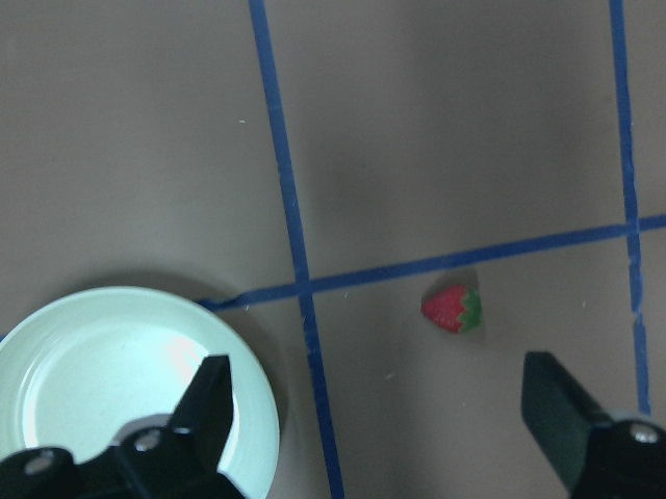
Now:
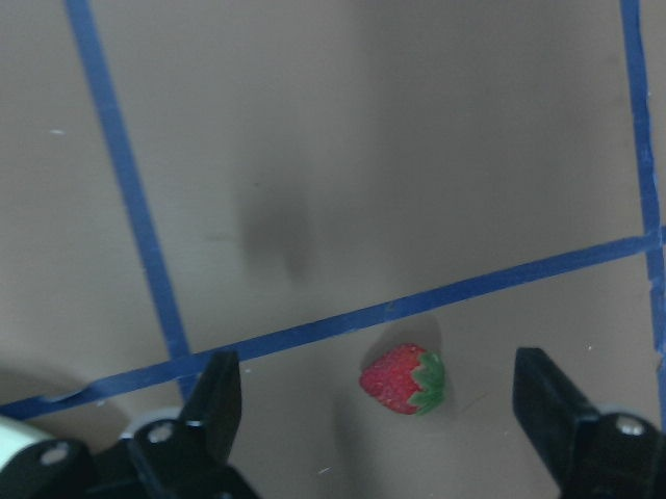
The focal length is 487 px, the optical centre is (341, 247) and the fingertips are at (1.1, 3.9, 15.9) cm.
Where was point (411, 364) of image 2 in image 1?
[459, 294]
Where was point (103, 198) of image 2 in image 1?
[265, 167]
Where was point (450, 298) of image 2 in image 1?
[486, 257]
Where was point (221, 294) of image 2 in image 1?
[333, 240]
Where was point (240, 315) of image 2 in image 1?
[344, 256]
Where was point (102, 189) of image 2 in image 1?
[265, 161]
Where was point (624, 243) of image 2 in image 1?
[611, 228]
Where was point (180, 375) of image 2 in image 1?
[300, 293]
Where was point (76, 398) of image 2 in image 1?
[232, 303]
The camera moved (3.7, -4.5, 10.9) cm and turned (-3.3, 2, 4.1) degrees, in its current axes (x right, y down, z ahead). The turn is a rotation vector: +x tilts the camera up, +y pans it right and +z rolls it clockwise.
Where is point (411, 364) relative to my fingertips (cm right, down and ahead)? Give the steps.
In image 1: (459, 294)
Lens distortion: small
With the camera's turn undone = (459, 294) rotated by (3.3, -2, -4.1) degrees = (443, 258)
Disparity in y = 258 − 364 = -106 px
Pixels from centre = 258 − 247 = 11 px
Depth = (focal length × move down − pixels from centre × move ahead) / disparity = (487 × (-4.5) − 11 × 10.9) / (-106) = (-2191.5 − 119.9) / (-106) = -2311.4 / (-106) = 21.8 cm
Right of the camera = (x − centre x) × depth / focal length = (411 − 341) × 21.8 / 487 = 3.1 cm
Down from the camera = (y − centre y) × depth / focal length = (364 − 247) × 21.8 / 487 = 5.2 cm
From the fingertips = (right, down, depth) − fingertips = (3.1, 5.2, 21.8) − (1.1, 3.9, 15.9) = (2.0, 1.3, 5.9) cm
Between the fingers? no
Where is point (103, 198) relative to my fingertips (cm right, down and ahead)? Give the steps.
In image 1: (265, 167)
Lens distortion: small
With the camera's turn undone = (265, 167) rotated by (3.3, -2, -4.1) degrees = (240, 144)
Disparity in x = 240 − 103 = 137 px
Pixels from centre = 240 − 341 = -101 px
Depth = (focal length × move right − pixels from centre × move ahead) / disparity = (487 × 3.7 − (-101) × 10.9) / 137 = (1801.9 − (-1100.9)) / 137 = 2902.8 / 137 = 21.2 cm
Right of the camera = (x − centre x) × depth / focal length = (103 − 341) × 21.2 / 487 = -10.4 cm
Down from the camera = (y − centre y) × depth / focal length = (198 − 247) × 21.2 / 487 = -2.1 cm
From the fingertips = (right, down, depth) − fingertips = (-10.4, -2.1, 21.2) − (1.1, 3.9, 15.9) = (-11.5, -6.0, 5.3) cm
Between the fingers? no
